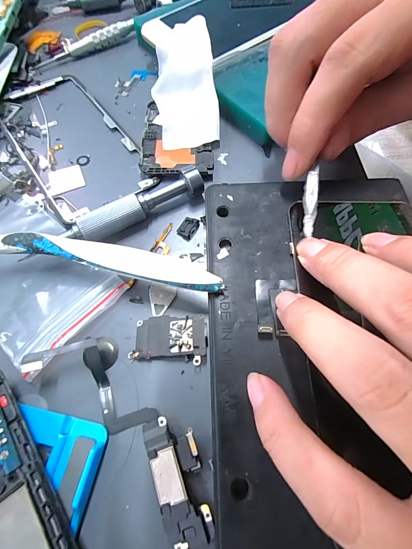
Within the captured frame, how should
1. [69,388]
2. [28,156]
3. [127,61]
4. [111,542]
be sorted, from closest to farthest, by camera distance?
[111,542], [69,388], [28,156], [127,61]

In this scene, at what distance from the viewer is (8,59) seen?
0.727ft

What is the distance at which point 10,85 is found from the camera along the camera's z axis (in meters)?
0.216

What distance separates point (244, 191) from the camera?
0.157 meters

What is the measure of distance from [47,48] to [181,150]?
6.93 inches

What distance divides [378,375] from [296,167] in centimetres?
10.2

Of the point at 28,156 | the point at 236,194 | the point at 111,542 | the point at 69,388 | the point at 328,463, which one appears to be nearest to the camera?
the point at 328,463

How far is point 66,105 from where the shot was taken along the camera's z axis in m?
0.215

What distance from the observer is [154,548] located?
10.9 centimetres

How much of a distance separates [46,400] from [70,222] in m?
0.093

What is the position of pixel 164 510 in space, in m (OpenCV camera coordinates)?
(-0.015, 0.088, 0.111)

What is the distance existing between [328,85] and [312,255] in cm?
7.1

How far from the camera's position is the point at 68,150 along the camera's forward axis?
194 mm

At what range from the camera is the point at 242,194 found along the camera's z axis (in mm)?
156

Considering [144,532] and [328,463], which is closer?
[328,463]

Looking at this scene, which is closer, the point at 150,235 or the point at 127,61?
the point at 150,235

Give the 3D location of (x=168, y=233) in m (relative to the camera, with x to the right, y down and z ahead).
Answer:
(-0.022, -0.024, 0.165)

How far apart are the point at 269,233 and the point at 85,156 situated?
5.33 inches

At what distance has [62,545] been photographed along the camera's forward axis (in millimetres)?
100

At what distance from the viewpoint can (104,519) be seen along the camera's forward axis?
4.47 inches

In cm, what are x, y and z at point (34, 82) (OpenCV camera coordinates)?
(-13.6, -15.3, 22.3)

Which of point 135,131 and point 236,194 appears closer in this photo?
point 236,194

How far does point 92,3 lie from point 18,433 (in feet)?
1.136
